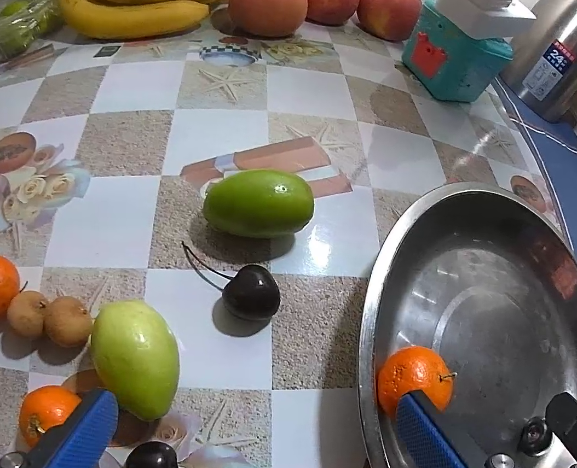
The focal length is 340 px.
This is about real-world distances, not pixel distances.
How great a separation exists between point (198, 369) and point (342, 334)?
0.077m

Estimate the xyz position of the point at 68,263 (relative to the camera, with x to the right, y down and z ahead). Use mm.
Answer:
(-123, 12, 160)

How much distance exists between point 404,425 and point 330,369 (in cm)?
6.9

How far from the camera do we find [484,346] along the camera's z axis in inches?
7.24

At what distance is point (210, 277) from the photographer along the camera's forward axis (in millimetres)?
172

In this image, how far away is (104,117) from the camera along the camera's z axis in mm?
210

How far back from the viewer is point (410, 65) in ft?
0.988

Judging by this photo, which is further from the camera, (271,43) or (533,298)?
(271,43)

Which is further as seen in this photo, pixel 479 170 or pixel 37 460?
pixel 479 170

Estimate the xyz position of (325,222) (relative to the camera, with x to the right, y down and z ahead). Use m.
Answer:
(0.022, -0.007, 0.199)

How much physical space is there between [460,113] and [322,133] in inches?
6.58

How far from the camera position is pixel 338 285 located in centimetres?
18.3

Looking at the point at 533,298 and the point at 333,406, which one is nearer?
the point at 333,406

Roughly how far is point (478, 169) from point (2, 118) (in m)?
0.407

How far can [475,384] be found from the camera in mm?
171

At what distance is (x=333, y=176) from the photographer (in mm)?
215

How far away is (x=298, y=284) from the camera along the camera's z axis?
17.9 centimetres

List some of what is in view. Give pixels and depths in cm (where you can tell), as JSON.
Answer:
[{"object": "stemmed cherry", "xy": [251, 292], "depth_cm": 15.4}, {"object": "orange", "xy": [412, 385]}, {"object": "bowl", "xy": [368, 311], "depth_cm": 14.4}, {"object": "pale green fruit", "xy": [133, 357], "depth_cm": 11.5}]
